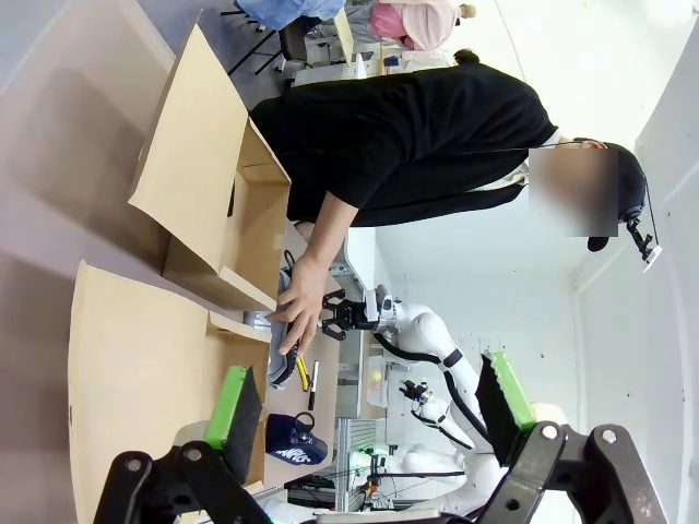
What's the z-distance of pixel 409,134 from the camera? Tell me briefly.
About 0.71 meters.
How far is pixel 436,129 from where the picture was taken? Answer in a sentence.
The camera is 0.71 meters from pixel 436,129.
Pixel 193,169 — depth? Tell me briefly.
Depth: 0.38 meters.
